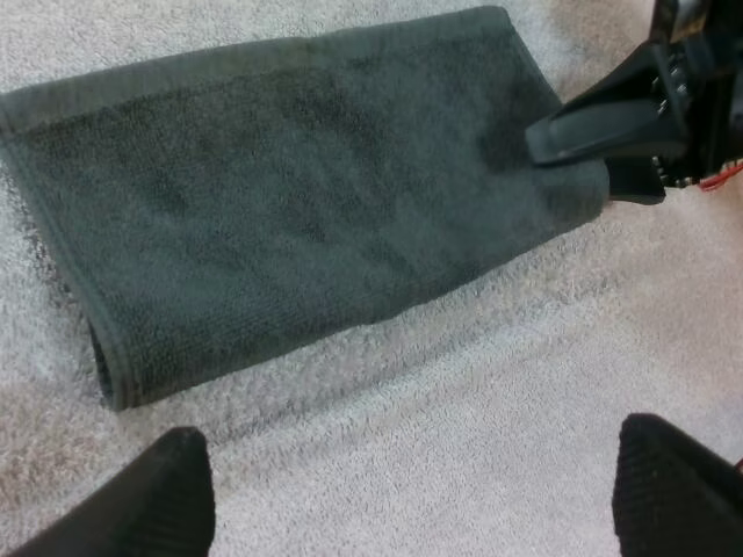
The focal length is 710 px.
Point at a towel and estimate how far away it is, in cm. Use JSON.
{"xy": [291, 197], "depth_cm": 31.4}
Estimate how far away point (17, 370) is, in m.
0.26
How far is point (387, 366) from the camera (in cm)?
33.9
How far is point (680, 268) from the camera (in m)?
0.47
